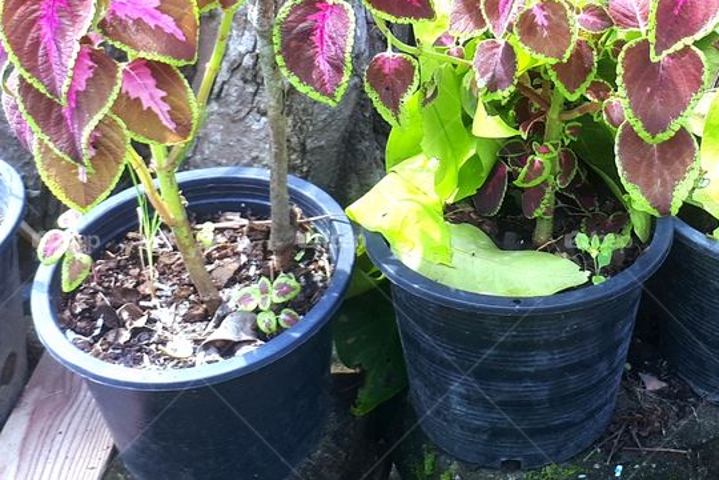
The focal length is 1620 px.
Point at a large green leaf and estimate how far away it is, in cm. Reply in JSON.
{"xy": [499, 268], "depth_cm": 122.5}
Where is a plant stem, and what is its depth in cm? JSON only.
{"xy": [175, 220], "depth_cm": 125.4}
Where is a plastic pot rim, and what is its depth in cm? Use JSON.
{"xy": [204, 370], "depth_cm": 121.8}
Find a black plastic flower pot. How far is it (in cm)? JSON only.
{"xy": [225, 396], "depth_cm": 124.5}
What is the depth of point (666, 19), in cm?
107.4
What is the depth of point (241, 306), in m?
1.270
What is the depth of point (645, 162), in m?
1.153
